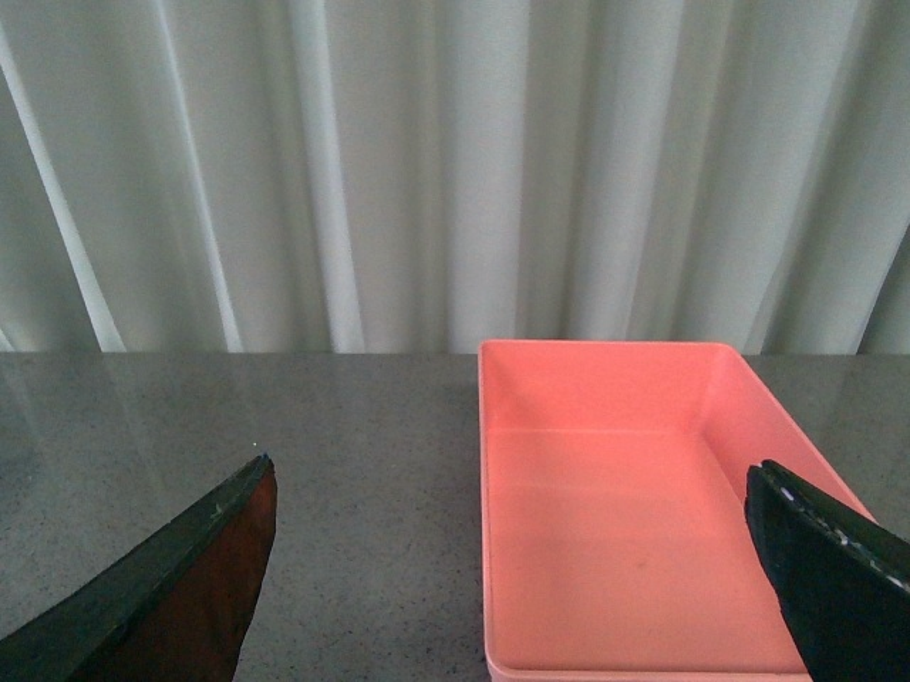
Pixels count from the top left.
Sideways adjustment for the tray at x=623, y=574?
Around 11.4 centimeters to the right.

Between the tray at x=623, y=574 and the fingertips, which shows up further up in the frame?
The fingertips are further up in the frame.

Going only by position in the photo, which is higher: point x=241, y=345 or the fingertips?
In the photo, point x=241, y=345 appears higher than the fingertips.

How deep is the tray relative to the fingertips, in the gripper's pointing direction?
Approx. 19.8 centimeters.

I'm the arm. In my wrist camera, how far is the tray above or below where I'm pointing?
Move 28.0 centimeters down.

